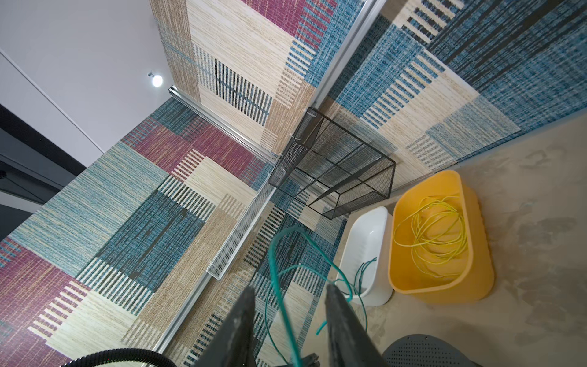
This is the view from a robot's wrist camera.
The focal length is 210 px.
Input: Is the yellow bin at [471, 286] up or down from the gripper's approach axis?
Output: down
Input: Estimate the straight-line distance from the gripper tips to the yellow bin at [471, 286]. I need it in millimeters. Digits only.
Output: 350
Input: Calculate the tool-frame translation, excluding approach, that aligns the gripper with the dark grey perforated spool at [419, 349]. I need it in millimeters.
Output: right 185 / down 245
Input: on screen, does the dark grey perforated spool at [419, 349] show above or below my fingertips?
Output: below
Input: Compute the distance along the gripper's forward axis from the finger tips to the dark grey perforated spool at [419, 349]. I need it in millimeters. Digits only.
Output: 97
